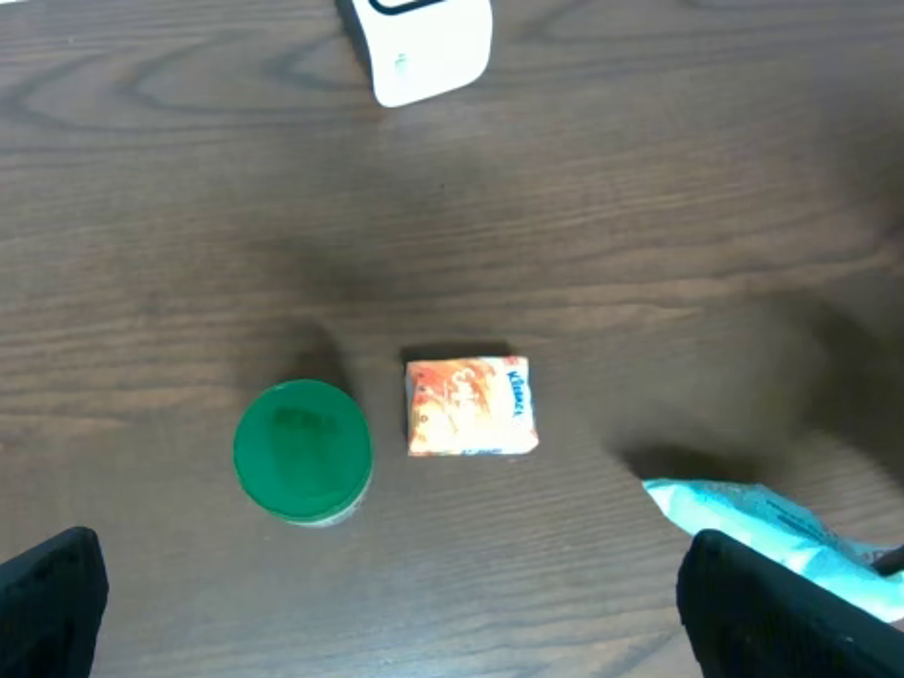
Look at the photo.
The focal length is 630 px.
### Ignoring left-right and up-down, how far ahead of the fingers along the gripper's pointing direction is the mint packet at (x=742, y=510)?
0.160 m

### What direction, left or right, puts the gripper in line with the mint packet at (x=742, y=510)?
right

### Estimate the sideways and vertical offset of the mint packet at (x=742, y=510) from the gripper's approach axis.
right 0.170 m, down 0.129 m

